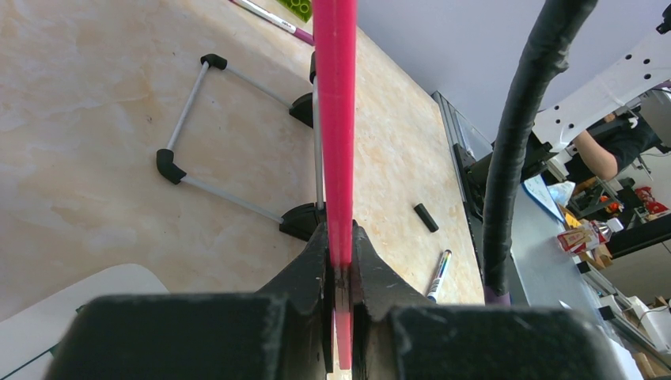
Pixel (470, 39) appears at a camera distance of 778 mm.
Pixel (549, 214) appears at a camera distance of 1004 mm.
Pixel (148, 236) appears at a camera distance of 204 mm.
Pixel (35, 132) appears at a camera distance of 191 mm.
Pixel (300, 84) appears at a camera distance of 423 mm.
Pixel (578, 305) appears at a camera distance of 726 mm.
